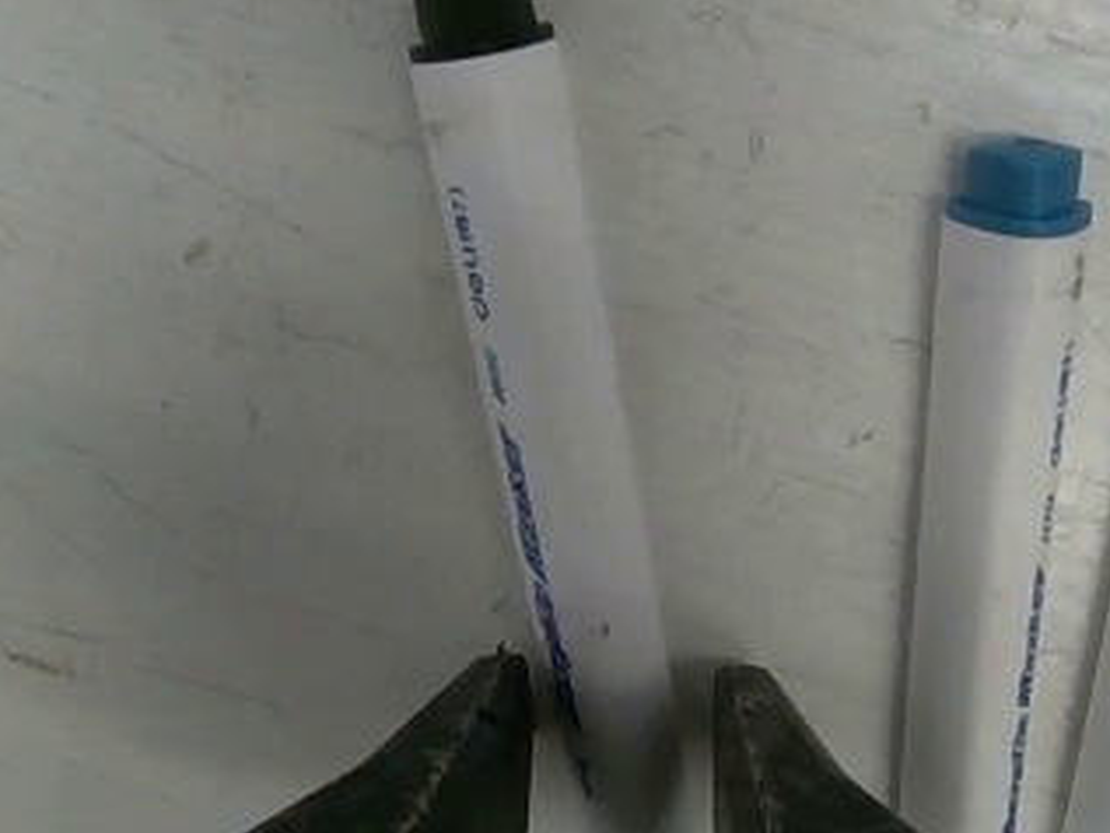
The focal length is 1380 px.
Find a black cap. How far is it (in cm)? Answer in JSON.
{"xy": [477, 12], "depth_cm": 11.6}
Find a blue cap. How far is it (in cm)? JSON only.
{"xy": [1017, 187], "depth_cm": 11.7}
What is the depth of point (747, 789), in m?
0.106
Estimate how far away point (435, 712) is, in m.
0.126
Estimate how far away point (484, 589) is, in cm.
14.7
